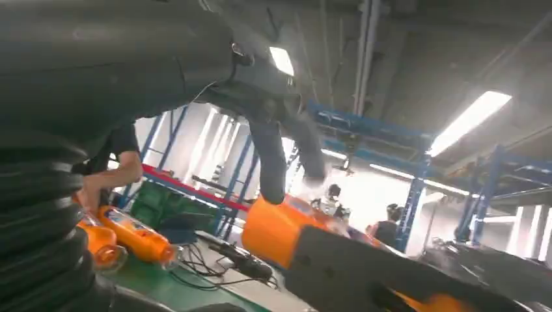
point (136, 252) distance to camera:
71.3 cm.
